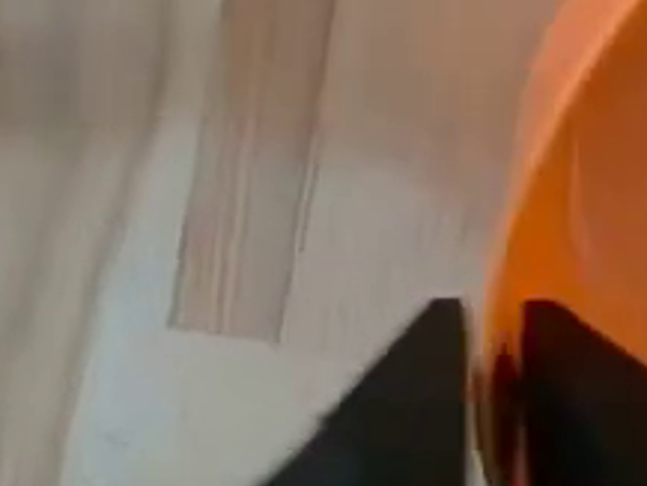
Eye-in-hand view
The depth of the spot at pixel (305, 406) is 15.2 cm.
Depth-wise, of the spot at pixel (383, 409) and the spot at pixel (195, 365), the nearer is the spot at pixel (383, 409).
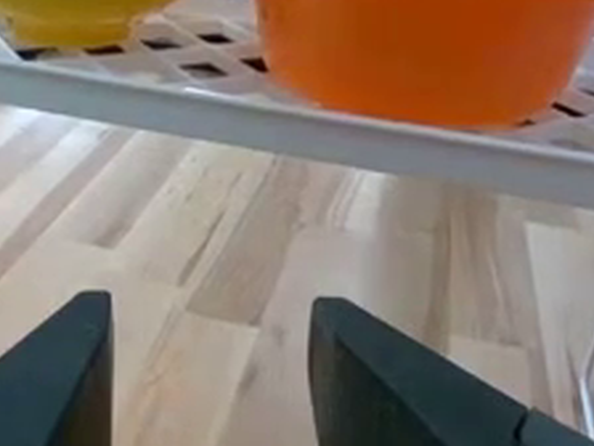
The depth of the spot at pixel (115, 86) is 25.8 cm.
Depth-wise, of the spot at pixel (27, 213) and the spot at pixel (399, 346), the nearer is the spot at pixel (399, 346).
